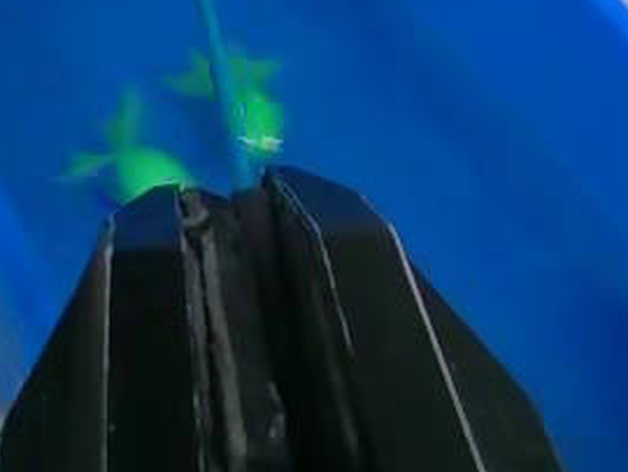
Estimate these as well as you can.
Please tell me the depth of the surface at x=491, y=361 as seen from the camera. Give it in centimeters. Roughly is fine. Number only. 7
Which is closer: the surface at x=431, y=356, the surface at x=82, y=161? surface at x=431, y=356
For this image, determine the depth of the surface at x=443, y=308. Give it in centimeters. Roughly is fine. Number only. 7
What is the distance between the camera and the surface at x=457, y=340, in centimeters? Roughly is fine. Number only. 7
